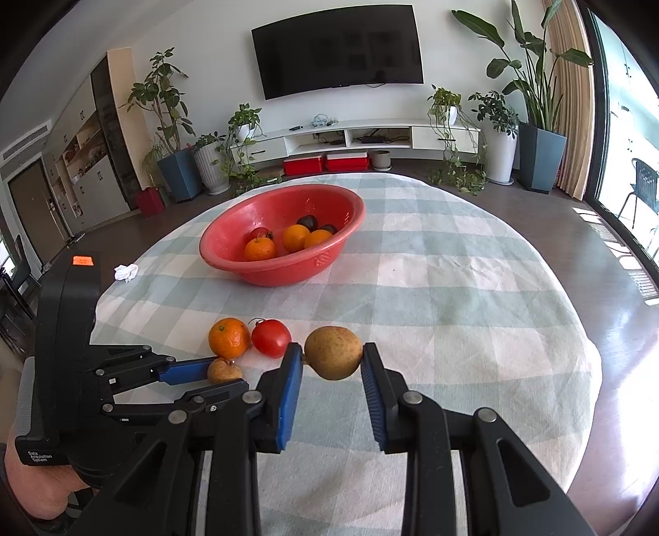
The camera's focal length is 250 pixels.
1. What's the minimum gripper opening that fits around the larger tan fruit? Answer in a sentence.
I'd put it at 2.7 centimetres.
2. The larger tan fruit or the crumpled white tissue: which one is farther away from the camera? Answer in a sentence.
The crumpled white tissue is the more distant one.
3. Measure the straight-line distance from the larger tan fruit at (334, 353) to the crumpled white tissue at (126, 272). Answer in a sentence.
That's roughly 43.3 centimetres.
